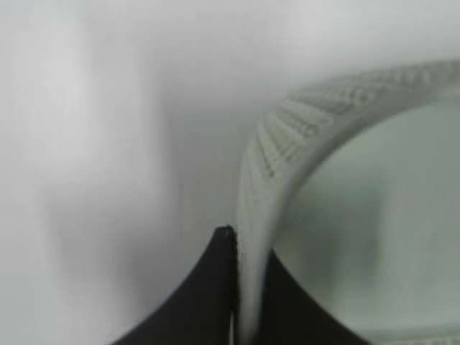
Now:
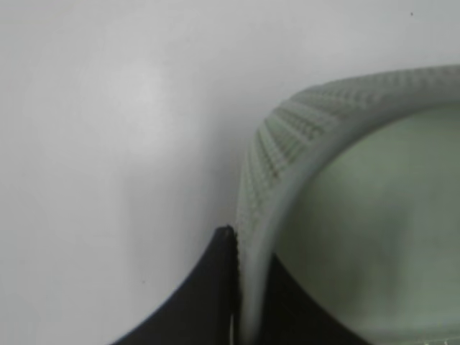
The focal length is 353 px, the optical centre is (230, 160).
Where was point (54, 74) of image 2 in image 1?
out of view
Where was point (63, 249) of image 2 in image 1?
out of view
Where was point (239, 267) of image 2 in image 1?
on the gripper
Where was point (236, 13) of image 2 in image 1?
out of view
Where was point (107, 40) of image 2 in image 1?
out of view
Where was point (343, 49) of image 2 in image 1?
[320, 16]
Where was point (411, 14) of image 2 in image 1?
out of view
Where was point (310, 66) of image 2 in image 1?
[275, 42]
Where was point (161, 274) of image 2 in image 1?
[81, 329]
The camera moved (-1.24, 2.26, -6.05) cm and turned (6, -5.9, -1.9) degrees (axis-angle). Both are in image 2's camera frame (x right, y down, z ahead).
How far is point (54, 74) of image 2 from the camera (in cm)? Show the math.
In image 1: out of view, so can't triangulate
Depth ≈ 19.7 cm
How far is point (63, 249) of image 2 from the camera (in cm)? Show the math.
In image 1: out of view, so can't triangulate
Depth ≈ 21.8 cm
